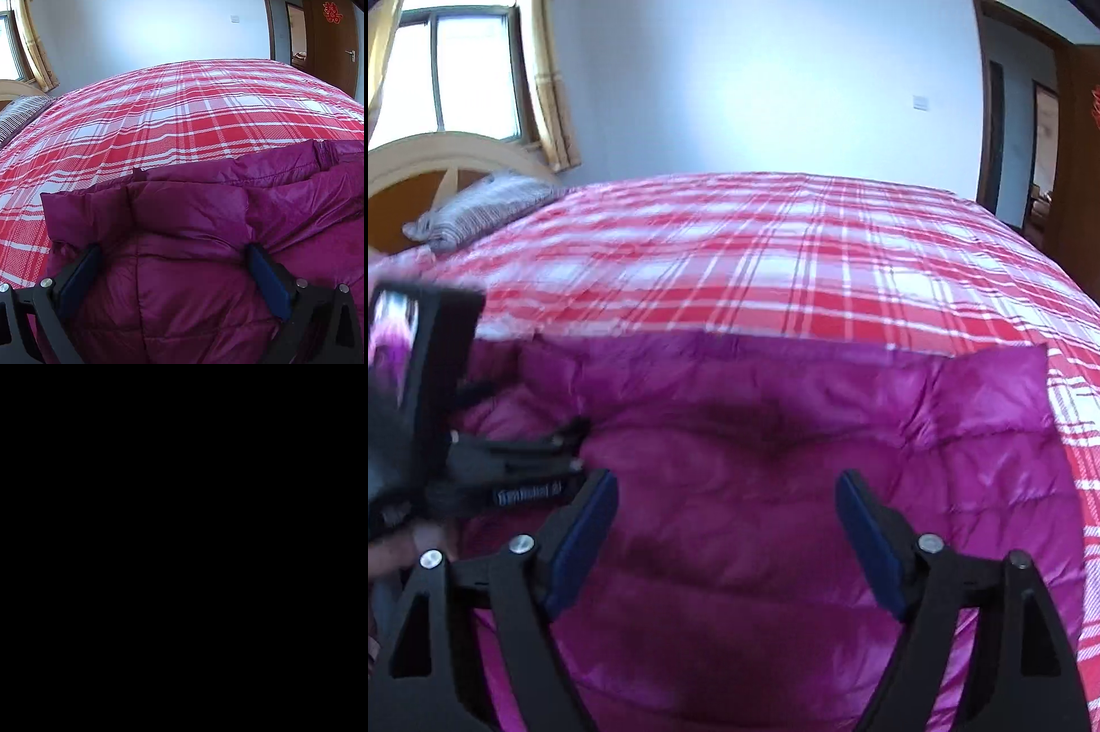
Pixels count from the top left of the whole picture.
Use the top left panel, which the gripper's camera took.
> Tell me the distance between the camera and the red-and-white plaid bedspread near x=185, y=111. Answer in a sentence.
In camera coordinates, the red-and-white plaid bedspread near x=185, y=111 has a depth of 0.282 metres.
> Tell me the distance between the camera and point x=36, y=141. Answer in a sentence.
In camera coordinates, point x=36, y=141 has a depth of 0.349 metres.
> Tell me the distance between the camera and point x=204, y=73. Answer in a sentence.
In camera coordinates, point x=204, y=73 has a depth of 0.508 metres.
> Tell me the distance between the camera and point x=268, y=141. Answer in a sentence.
In camera coordinates, point x=268, y=141 has a depth of 0.194 metres.
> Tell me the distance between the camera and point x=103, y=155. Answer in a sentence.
In camera coordinates, point x=103, y=155 has a depth of 0.227 metres.
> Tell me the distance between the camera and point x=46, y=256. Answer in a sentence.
In camera coordinates, point x=46, y=256 has a depth of 0.119 metres.
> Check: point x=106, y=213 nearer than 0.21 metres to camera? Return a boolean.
true
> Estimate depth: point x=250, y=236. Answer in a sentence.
In this image, the depth of point x=250, y=236 is roughly 0.094 metres.
